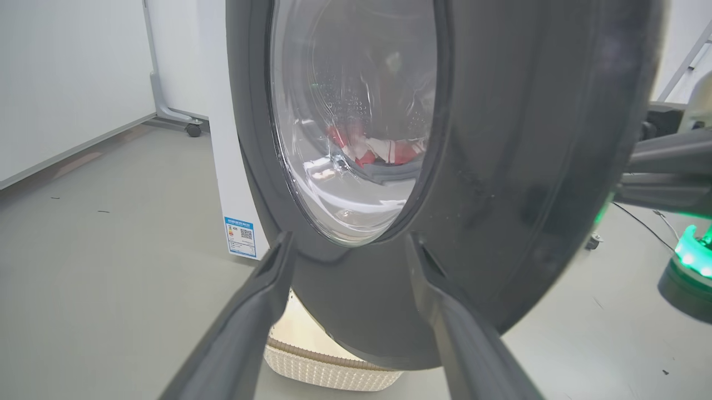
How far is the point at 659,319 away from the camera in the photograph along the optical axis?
0.797 meters

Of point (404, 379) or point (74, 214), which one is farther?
point (74, 214)

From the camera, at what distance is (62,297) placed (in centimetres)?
51.3

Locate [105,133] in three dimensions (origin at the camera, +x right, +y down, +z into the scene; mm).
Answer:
(-899, -298, 929)

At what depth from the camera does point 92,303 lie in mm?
521

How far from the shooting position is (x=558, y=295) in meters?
0.801

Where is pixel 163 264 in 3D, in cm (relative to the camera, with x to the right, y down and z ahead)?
(-45.6, 11.5, 62.9)

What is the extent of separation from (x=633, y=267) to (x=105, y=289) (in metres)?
1.667

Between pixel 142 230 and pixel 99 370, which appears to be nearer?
pixel 99 370

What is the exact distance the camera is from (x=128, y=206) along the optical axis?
765mm

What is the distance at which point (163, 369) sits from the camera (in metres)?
0.457

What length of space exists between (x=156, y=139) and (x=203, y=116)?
0.692 feet

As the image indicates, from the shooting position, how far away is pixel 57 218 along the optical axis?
67.3 centimetres

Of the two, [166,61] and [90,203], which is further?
[166,61]

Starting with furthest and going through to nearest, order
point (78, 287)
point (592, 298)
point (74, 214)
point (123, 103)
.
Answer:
point (123, 103) > point (592, 298) > point (74, 214) > point (78, 287)

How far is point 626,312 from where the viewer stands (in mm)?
796

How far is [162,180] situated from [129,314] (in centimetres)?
52.7

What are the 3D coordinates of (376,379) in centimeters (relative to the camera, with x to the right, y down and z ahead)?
(3.0, 25.6, 42.2)

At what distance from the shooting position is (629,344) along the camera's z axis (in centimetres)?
69.6

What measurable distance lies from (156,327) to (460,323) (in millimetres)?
636

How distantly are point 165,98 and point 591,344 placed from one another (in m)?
1.700

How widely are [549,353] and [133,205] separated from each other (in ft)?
3.848

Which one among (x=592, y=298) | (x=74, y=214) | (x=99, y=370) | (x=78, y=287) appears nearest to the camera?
(x=99, y=370)
